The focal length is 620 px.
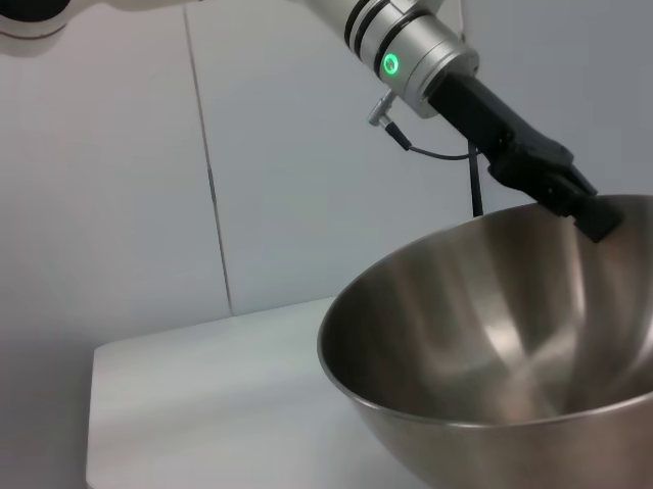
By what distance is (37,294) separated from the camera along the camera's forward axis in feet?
2.560

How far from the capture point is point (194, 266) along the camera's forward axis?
2.767ft

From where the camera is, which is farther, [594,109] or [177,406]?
[594,109]

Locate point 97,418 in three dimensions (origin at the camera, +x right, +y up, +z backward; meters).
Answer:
(-0.215, -0.163, -0.589)

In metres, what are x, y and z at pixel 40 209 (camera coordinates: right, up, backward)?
(-0.350, 0.043, -0.770)

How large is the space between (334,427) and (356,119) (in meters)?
0.512

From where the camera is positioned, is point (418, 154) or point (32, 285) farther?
point (418, 154)

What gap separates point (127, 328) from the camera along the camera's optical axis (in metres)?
0.824

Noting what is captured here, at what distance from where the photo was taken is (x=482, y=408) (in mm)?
424

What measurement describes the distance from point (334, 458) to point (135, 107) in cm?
53.3

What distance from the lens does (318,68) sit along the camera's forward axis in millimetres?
867

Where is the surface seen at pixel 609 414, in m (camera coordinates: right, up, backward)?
(0.115, -0.070, -0.253)

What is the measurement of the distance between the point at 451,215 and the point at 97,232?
0.523 metres

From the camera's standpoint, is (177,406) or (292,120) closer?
(177,406)

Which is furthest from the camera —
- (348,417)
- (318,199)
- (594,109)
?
(318,199)

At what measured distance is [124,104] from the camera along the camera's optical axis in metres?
0.788

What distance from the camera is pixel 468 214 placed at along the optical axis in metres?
0.991

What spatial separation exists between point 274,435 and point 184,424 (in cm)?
9.4

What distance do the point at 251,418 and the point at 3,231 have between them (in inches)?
16.63

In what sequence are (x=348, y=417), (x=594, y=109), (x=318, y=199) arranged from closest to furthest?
(x=348, y=417)
(x=594, y=109)
(x=318, y=199)

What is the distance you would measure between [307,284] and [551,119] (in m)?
0.403

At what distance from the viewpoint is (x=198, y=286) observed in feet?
2.785

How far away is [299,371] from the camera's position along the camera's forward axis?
0.642m
